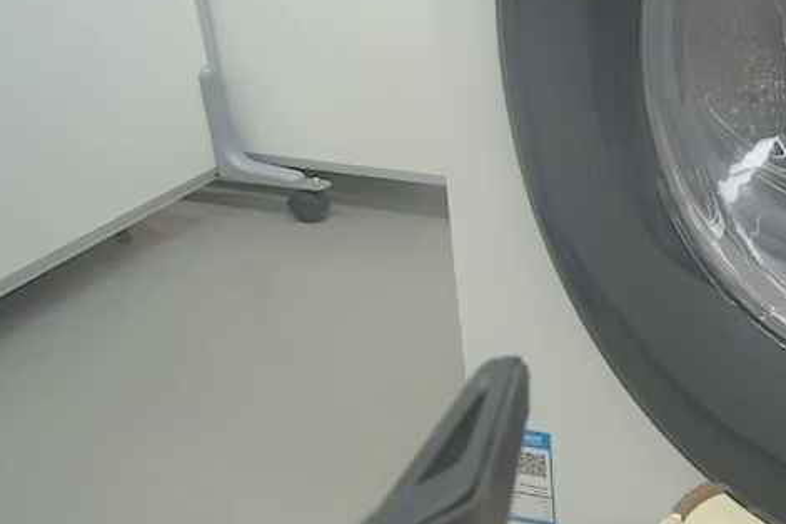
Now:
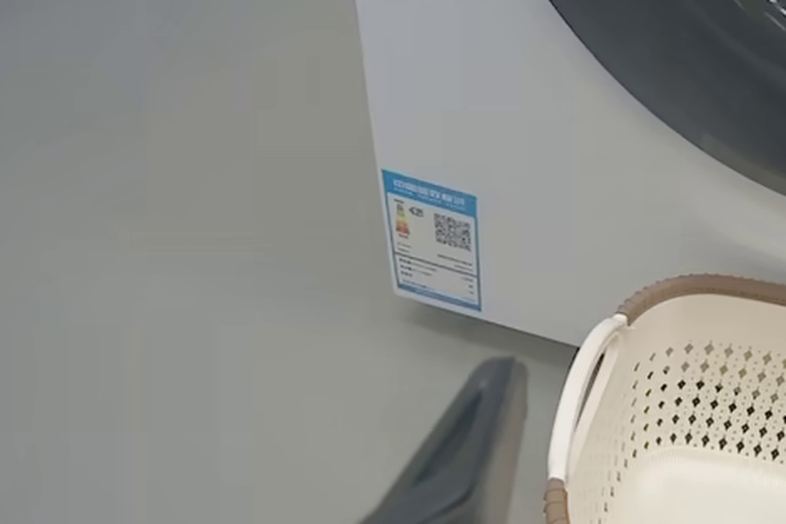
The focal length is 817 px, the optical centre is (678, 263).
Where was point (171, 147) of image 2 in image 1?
[282, 422]
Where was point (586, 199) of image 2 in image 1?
[638, 427]
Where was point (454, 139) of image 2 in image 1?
[534, 392]
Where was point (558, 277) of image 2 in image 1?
[620, 493]
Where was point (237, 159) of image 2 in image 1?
[337, 425]
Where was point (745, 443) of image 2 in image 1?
out of view
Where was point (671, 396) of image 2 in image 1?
out of view
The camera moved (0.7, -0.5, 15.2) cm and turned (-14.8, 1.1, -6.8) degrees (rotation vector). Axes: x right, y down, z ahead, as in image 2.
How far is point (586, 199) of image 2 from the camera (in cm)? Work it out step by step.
Same point in image 1: (638, 427)
Lens distortion: small
With the camera's turn undone = (638, 427) rotated by (14.8, -1.1, 6.8) degrees = (617, 208)
Disparity in x = 617 - 586 = 31 px
Pixels from centre = 617 - 678 = -61 px
Depth = (focal length * move right - pixels from centre * move ahead) / disparity = (817 * 0.7 - (-61) * 15.2) / 31 = (571.9 - (-927.2)) / 31 = 1499.1 / 31 = 48.4 cm
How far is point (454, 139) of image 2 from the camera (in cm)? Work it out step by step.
Same point in image 1: (534, 392)
Lens distortion: small
With the camera's turn undone = (534, 392) rotated by (14.8, -1.1, 6.8) degrees = (517, 161)
Disparity in x = 517 - 454 = 63 px
Pixels from centre = 517 - 678 = -161 px
Depth = (focal length * move right - pixels from centre * move ahead) / disparity = (817 * 0.7 - (-161) * 15.2) / 63 = (571.9 - (-2447.2)) / 63 = 3019.1 / 63 = 47.9 cm
